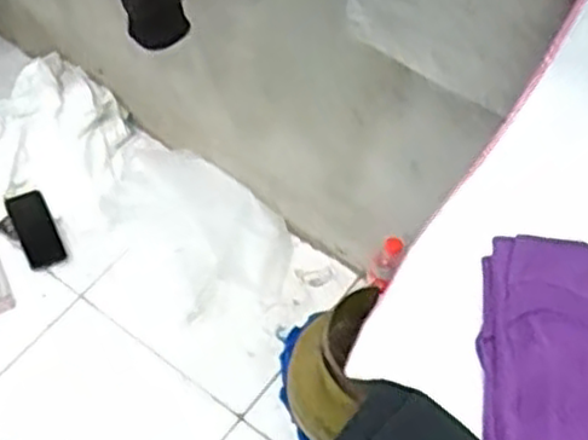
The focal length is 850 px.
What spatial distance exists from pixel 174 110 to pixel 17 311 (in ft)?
1.61

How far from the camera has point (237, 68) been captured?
4.775ft

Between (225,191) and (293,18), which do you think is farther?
(225,191)

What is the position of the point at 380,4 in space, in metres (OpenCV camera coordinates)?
(0.112, -0.282, 1.138)

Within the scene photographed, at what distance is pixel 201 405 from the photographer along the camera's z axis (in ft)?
5.07

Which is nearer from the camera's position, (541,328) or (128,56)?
(541,328)

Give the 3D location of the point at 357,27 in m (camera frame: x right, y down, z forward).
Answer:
(0.085, -0.260, 1.171)

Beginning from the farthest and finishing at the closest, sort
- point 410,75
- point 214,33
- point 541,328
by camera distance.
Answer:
point 214,33 > point 410,75 > point 541,328

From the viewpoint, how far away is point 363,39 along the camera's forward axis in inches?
46.24

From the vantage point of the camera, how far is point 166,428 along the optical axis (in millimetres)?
1531

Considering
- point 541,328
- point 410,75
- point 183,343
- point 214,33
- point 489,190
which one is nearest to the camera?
point 541,328

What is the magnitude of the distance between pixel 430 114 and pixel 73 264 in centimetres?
75.5

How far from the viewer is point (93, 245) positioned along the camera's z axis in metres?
1.61

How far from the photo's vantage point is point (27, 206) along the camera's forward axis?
5.343 ft

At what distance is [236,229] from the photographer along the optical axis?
166.9 centimetres

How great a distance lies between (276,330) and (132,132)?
0.52 m

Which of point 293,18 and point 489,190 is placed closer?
point 489,190

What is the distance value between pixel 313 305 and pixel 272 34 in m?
0.53

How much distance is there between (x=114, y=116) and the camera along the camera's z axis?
5.717 ft

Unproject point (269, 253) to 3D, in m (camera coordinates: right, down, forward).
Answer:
(-0.049, 0.065, 1.663)

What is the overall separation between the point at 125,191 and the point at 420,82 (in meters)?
0.69

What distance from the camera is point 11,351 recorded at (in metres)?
1.52

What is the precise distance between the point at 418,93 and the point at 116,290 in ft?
2.29
